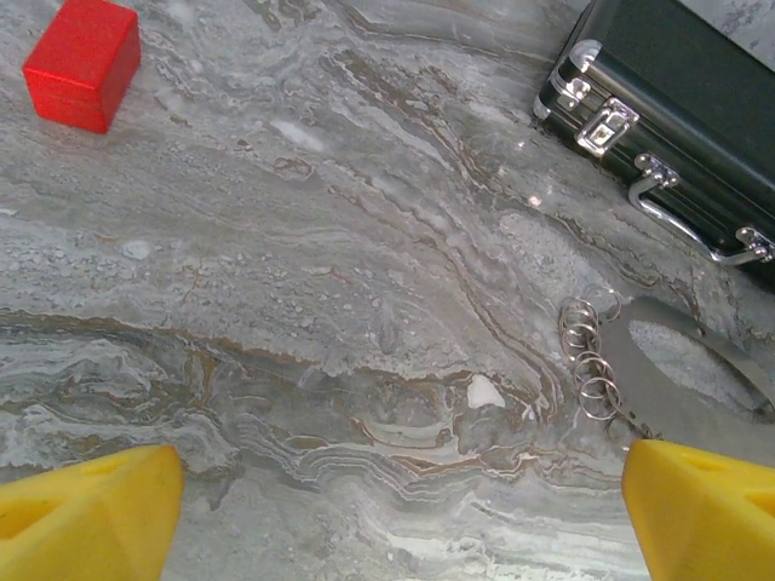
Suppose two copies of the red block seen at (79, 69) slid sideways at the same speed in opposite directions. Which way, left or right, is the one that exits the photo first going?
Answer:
left
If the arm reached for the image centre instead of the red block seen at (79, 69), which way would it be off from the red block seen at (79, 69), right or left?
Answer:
right
